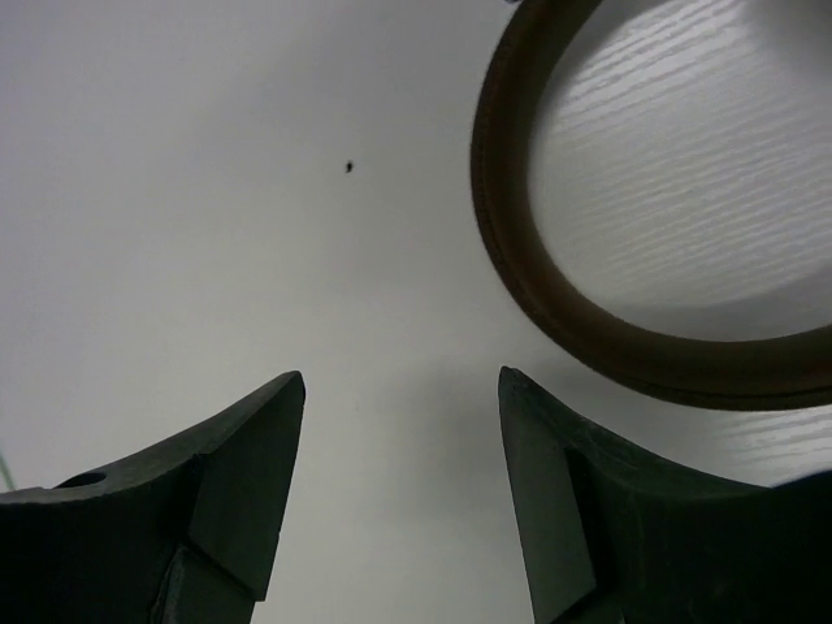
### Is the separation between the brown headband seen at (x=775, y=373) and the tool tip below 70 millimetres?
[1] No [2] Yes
[1] No

